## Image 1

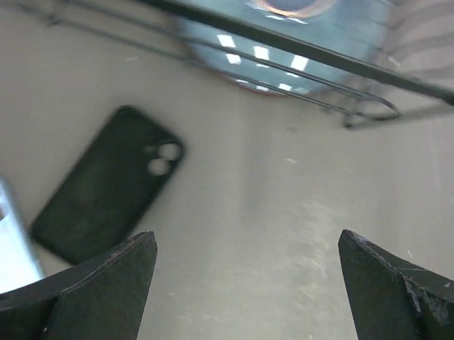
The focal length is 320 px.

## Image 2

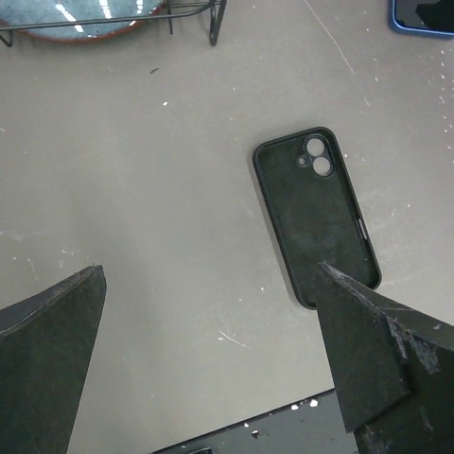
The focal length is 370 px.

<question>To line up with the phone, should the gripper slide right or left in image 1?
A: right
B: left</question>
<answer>B</answer>
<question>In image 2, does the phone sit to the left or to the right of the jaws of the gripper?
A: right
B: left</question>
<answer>A</answer>
